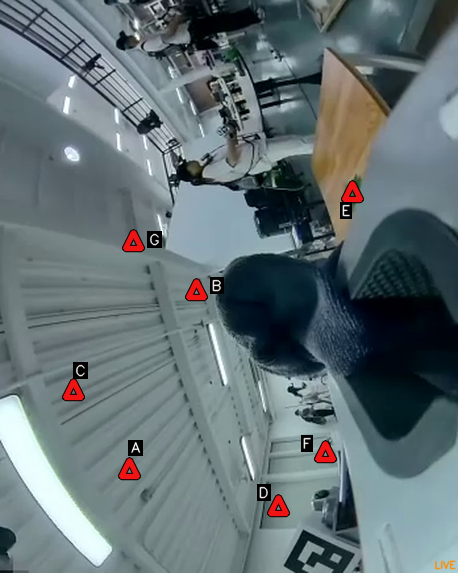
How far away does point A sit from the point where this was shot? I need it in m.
1.3 m
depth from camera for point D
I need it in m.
3.0 m
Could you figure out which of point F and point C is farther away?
point F
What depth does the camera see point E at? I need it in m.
0.7 m
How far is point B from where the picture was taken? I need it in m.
4.3 m
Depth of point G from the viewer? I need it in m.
2.3 m
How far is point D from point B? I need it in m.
5.8 m
